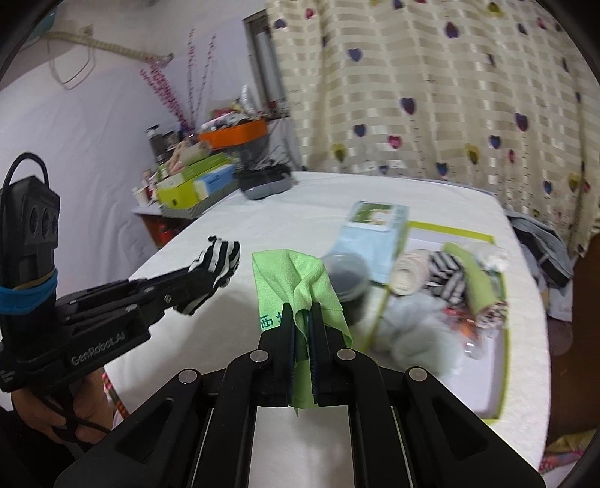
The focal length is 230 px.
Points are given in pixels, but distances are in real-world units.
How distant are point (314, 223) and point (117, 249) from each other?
3.742ft

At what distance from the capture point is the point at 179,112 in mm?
909

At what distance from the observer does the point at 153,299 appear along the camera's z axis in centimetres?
11.1

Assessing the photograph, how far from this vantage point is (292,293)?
11.7 centimetres

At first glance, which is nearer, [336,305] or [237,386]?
[237,386]

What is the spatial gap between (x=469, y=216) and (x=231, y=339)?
19.09 inches

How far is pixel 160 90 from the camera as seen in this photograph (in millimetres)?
813

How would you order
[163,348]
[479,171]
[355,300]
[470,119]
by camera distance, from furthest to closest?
[479,171] > [470,119] > [163,348] > [355,300]

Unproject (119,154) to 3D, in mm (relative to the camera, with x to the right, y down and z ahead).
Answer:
(-942, -508, 858)

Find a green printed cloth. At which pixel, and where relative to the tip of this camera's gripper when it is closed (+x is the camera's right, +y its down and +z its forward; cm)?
[296,278], offset (-0.2, -2.2, -0.6)

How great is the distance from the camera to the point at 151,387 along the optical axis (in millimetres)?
216

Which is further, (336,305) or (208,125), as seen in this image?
(208,125)

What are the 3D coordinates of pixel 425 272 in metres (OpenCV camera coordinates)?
(0.136, 0.023, 0.222)

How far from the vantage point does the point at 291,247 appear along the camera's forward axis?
40.6cm

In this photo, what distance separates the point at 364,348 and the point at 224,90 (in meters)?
1.16

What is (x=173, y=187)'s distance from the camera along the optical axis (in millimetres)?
642

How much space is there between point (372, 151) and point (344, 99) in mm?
201

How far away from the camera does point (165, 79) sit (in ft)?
2.70
